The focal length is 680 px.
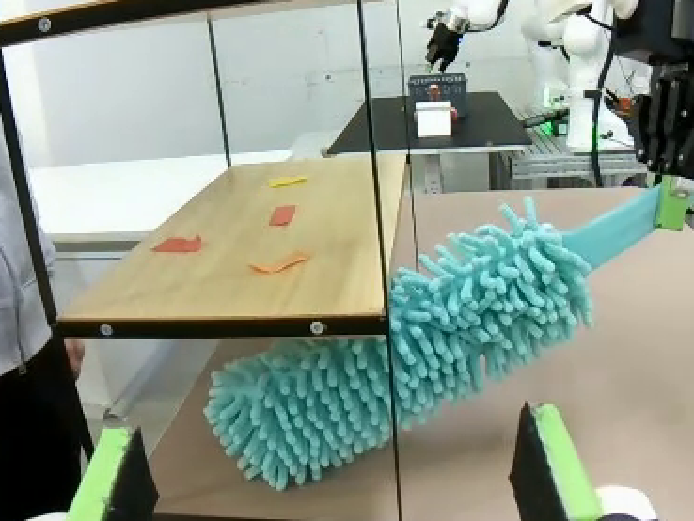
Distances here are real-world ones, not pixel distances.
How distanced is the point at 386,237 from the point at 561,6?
20.8 centimetres

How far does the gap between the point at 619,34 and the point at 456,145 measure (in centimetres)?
141.5

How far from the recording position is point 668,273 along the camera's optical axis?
2.491ft

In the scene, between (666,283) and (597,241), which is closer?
(597,241)

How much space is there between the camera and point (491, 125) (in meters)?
2.10

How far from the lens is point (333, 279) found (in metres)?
0.41

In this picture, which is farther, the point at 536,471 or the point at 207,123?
the point at 207,123

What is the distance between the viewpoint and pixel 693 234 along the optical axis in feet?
2.84

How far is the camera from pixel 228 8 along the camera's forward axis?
305 mm

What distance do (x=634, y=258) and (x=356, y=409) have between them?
0.52 metres

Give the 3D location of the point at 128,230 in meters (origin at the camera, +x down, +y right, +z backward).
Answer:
(-0.049, -0.365, -1.106)

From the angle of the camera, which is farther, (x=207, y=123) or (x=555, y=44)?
(x=207, y=123)

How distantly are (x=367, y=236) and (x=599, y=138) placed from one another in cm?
170.1

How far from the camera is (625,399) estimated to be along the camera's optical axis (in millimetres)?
538

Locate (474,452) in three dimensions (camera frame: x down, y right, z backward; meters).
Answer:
(0.144, 0.098, -0.495)

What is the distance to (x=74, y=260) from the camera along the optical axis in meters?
1.20

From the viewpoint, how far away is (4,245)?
0.60 m
